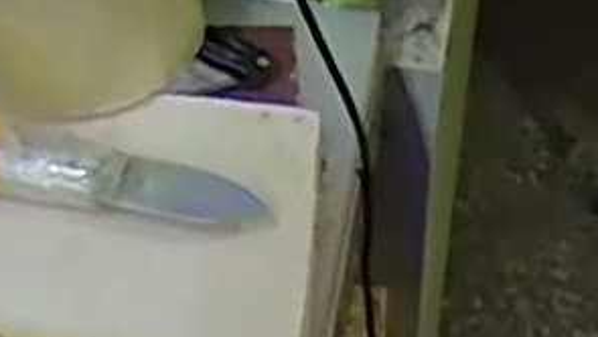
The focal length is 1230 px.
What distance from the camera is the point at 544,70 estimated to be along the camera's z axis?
172.9 cm

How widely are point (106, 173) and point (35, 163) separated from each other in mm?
24

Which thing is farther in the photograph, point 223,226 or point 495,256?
point 495,256

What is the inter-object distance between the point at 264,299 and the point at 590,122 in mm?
1098

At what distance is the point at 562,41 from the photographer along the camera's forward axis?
168.7 centimetres

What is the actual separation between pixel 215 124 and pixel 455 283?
0.861 meters

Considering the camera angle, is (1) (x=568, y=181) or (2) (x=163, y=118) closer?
(2) (x=163, y=118)

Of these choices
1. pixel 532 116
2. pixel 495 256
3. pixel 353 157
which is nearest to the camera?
pixel 353 157

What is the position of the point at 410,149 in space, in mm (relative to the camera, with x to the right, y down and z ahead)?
(51, -9, 562)

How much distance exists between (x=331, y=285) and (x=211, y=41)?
11.4 centimetres

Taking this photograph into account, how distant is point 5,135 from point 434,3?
0.725ft

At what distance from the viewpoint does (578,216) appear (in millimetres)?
1318

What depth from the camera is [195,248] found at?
406 millimetres

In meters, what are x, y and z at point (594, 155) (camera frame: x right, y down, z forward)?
(0.330, -0.015, 1.364)

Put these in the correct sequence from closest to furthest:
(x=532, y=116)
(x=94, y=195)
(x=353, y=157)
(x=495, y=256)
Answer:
1. (x=94, y=195)
2. (x=353, y=157)
3. (x=495, y=256)
4. (x=532, y=116)

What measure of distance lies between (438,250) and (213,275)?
2.911 feet

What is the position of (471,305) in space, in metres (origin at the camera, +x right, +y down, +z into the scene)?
(0.175, 0.139, 1.252)

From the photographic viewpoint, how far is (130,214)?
406mm

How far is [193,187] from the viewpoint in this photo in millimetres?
412

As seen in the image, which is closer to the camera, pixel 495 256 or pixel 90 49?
pixel 90 49

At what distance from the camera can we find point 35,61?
17.04 inches

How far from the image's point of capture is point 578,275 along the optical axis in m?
1.271

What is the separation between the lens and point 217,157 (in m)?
0.427
